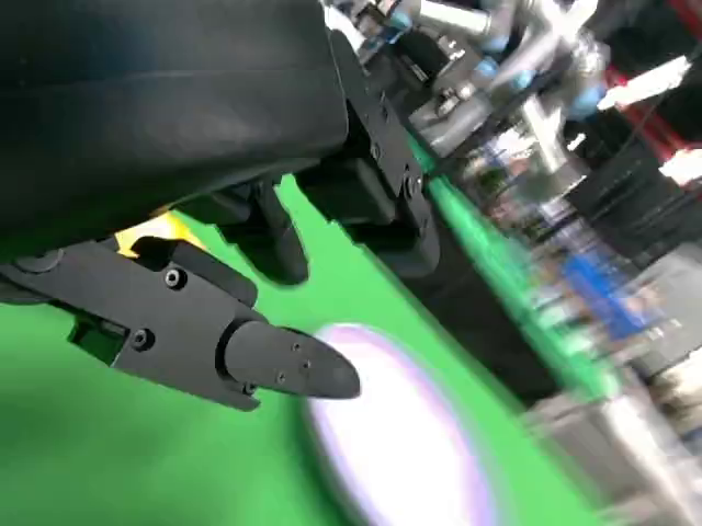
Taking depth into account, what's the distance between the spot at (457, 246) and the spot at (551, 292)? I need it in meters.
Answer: 0.273 m
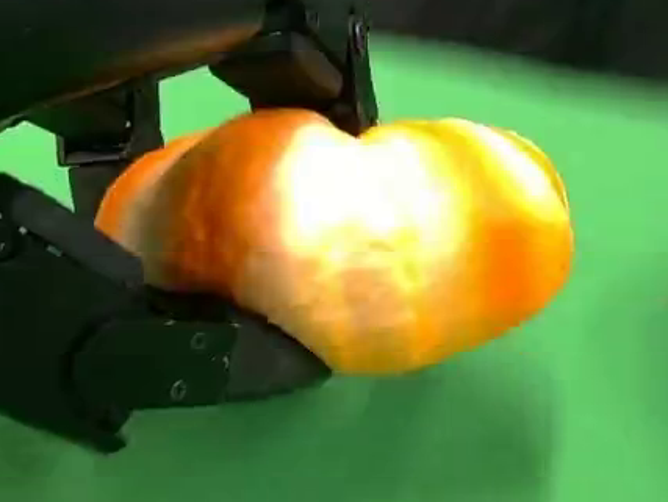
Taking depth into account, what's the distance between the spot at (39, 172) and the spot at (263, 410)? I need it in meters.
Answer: 0.178 m
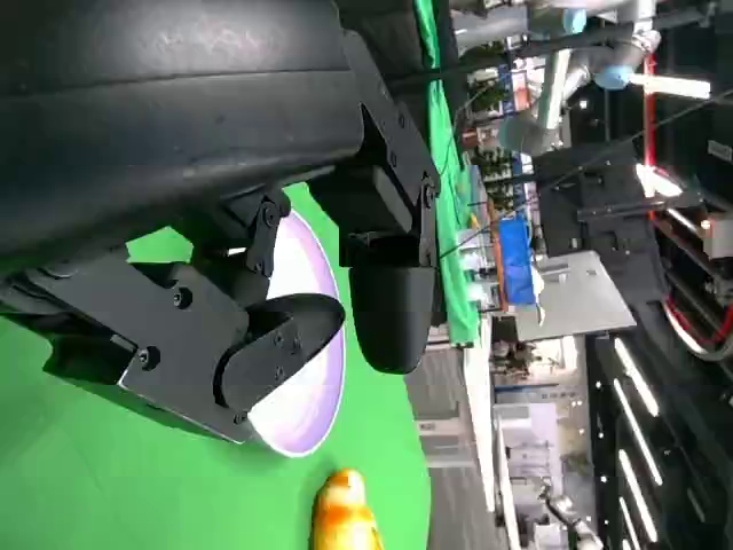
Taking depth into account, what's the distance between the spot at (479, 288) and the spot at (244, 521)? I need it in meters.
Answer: 1.023 m
